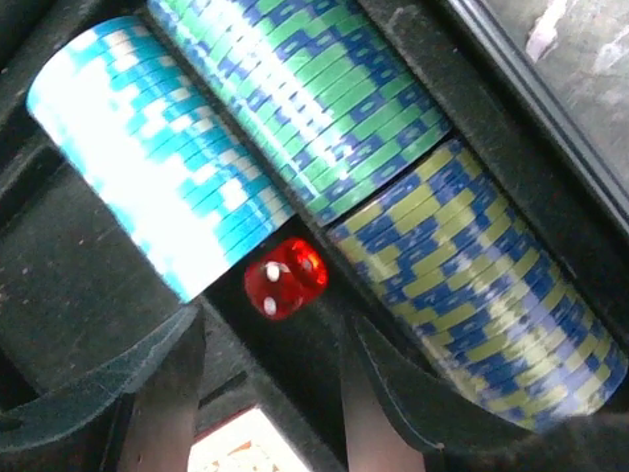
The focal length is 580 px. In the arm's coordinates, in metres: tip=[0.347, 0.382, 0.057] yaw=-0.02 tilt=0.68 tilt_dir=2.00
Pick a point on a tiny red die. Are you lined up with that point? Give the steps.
Tiny red die: pixel (286, 278)
Where the gripper would land if it went straight down: (289, 301)
Gap right in the picture ≈ -0.001 m
Gap up in the picture ≈ 0.006 m
Picture right, in the arm's axes = (cos(yaw), sin(yaw)) = (cos(-0.02), sin(-0.02)) = (1.000, -0.020)
Picture up, in the arm's axes = (-sin(yaw), cos(yaw)) = (0.020, 1.000)
Move = gap right × picture right + gap up × picture up = -0.001 × (1.000, -0.020) + 0.006 × (0.020, 1.000) = (-0.001, 0.006) m
New position = tip + move = (0.347, 0.382) + (-0.001, 0.006) = (0.346, 0.388) m
Length of the move = √((-0.001)² + 0.006²) = 0.006 m
Lined up (within 0.02 m)? 0.006 < 0.02, so yes
